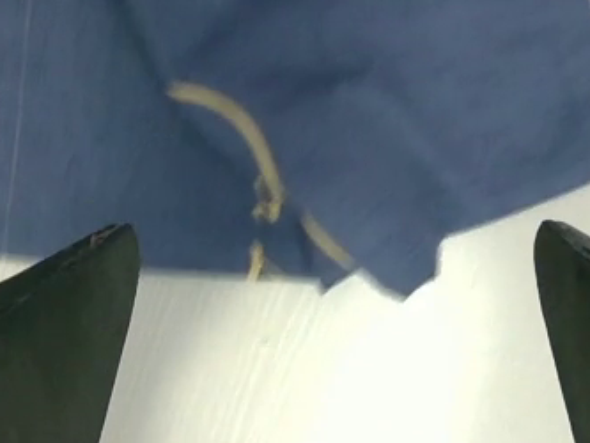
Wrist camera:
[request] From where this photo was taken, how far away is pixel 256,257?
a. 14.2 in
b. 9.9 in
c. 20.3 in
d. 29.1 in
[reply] a.
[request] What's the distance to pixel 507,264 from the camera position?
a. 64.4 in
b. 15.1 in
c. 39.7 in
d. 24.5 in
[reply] b.
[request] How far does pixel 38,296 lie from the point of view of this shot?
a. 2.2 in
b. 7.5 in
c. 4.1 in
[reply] c.
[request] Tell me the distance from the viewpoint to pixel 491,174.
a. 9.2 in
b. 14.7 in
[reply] b.
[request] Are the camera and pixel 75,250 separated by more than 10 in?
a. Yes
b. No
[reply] b.
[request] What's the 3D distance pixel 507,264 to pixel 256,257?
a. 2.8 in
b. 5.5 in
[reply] b.
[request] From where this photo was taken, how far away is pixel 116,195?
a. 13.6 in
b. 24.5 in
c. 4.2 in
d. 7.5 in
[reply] a.
